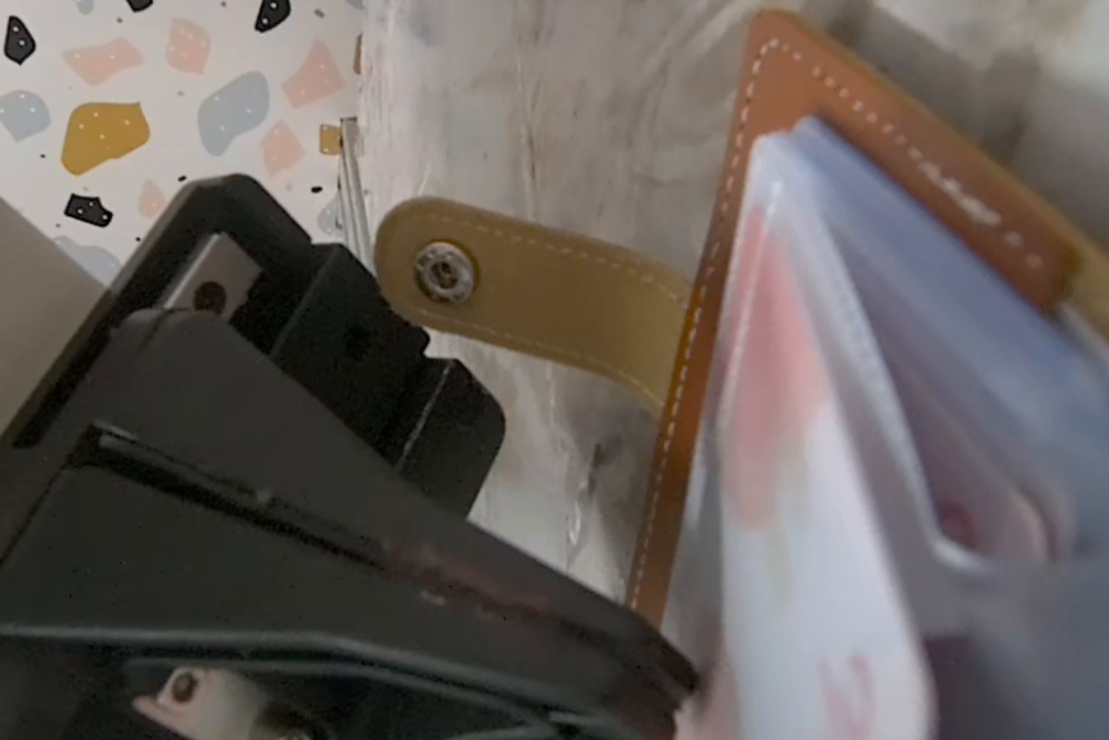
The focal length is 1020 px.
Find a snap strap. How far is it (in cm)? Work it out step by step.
Pixel: (527, 292)
Edges: (509, 350), (554, 231)
Size in the image = √((554 - 509)² + (350 - 231)²) = 127 px
Real size ≈ 1.9 cm
Depth = focal length · real size / size in the image = 1020 · 1.9 / 127 = 15.3 cm
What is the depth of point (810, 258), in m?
0.091
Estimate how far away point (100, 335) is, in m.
0.153
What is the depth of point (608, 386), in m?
0.185
